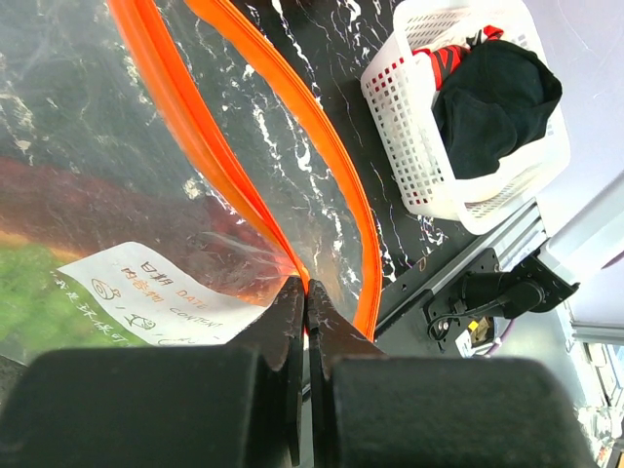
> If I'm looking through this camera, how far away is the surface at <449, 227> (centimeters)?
Maybe 56.6 centimeters.
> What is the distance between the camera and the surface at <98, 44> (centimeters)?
Depth: 31.3 centimeters.
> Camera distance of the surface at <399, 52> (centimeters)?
The depth is 40.0 centimeters.
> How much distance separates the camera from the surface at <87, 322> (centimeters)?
Roughly 27.5 centimeters.
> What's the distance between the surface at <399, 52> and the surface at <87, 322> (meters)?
Looks like 0.384 meters.
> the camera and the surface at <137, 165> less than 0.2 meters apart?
no
